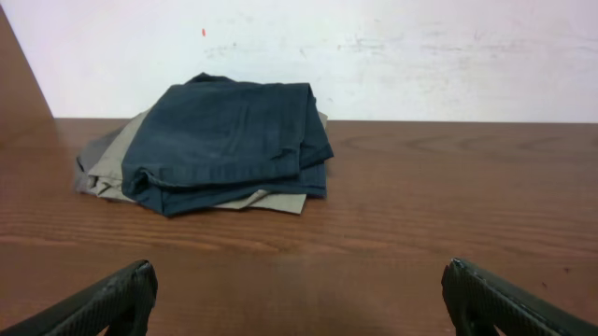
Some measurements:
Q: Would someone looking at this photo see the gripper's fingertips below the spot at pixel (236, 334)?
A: No.
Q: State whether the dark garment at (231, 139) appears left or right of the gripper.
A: Left, no doubt.
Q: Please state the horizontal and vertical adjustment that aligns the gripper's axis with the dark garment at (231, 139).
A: The gripper should go 3.6 in left and 2.7 in down.
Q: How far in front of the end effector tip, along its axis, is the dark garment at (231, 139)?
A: Looks like 11.8 in.
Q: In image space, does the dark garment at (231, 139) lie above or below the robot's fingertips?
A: In the photo, the dark garment at (231, 139) is above the robot's fingertips.
